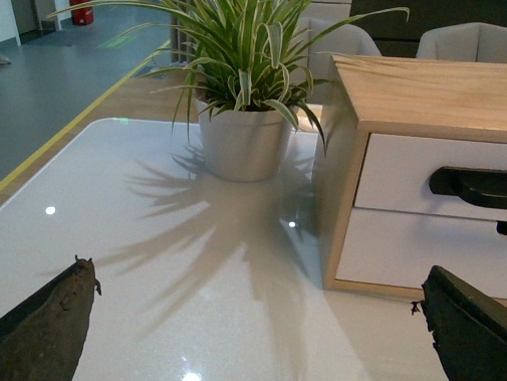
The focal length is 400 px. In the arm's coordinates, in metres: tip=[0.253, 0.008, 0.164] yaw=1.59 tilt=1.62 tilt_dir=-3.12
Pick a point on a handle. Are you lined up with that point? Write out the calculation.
Handle: at (487, 186)
Where the gripper would land if lowered vertically: below the picture
Gap right in the picture ≈ 0.233 m
Gap up in the picture ≈ 0.236 m
Picture right, in the arm's axes = (cos(yaw), sin(yaw)) = (cos(1.59), sin(1.59)) = (-0.019, 1.000)
Picture up, in the arm's axes = (-sin(yaw), cos(yaw)) = (-1.000, -0.019)
Move = gap right * picture right + gap up * picture up = 0.233 * (-0.019, 1.000) + 0.236 * (-1.000, -0.019) = (-0.240, 0.229) m
New position = tip + move = (0.253, 0.008) + (-0.240, 0.229) = (0.013, 0.237) m
Length of the move = sqrt((-0.240)^2 + 0.229^2) = 0.332 m
Lined up (within 0.02 m)? 0.332 >= 0.02, so no
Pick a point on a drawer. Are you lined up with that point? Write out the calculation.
Drawer: at (400, 171)
Where the gripper would land if lowered vertically: below the picture
Gap right in the picture ≈ 0.164 m
Gap up in the picture ≈ 0.261 m
Picture right, in the arm's axes = (cos(yaw), sin(yaw)) = (cos(1.59), sin(1.59)) = (-0.019, 1.000)
Picture up, in the arm's axes = (-sin(yaw), cos(yaw)) = (-1.000, -0.019)
Move = gap right * picture right + gap up * picture up = 0.164 * (-0.019, 1.000) + 0.261 * (-1.000, -0.019) = (-0.264, 0.159) m
New position = tip + move = (0.253, 0.008) + (-0.264, 0.159) = (-0.011, 0.167) m
Length of the move = sqrt((-0.264)^2 + 0.159^2) = 0.308 m
Lined up (within 0.02 m)? 0.308 >= 0.02, so no
